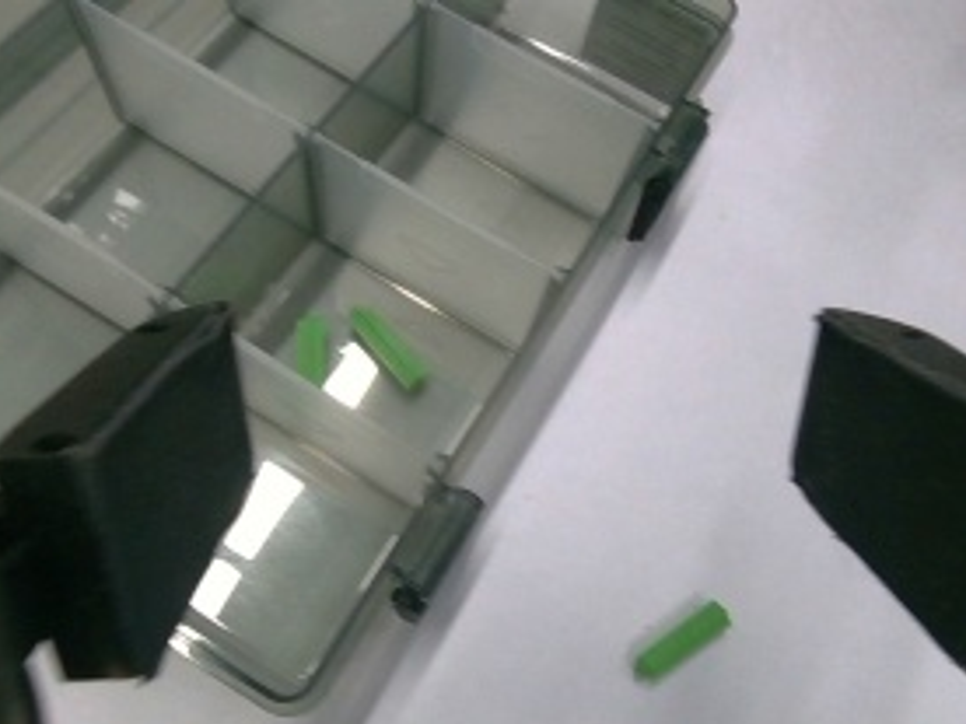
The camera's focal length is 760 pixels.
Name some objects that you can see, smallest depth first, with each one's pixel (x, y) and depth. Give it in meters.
green plastic stick: [694, 631], 0.173 m
green plastic stick: [313, 330], 0.187 m
green plastic stick: [372, 330], 0.189 m

